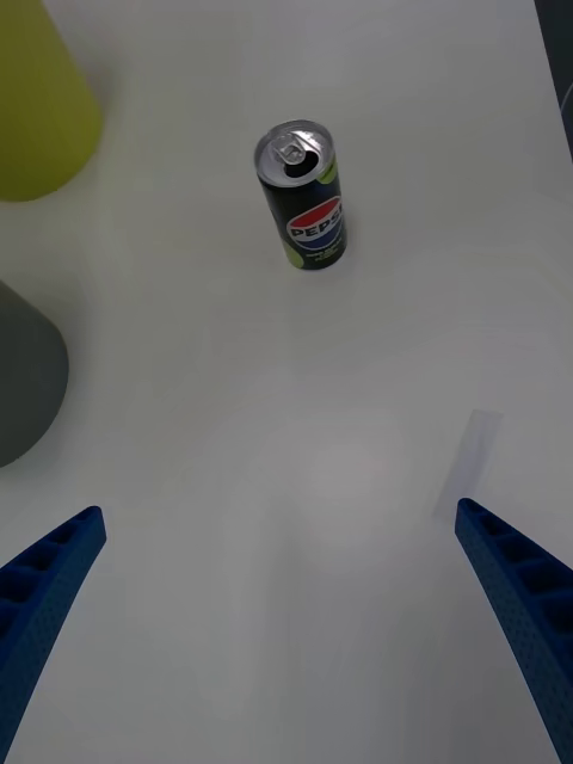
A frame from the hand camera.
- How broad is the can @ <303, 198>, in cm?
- 5.1 cm
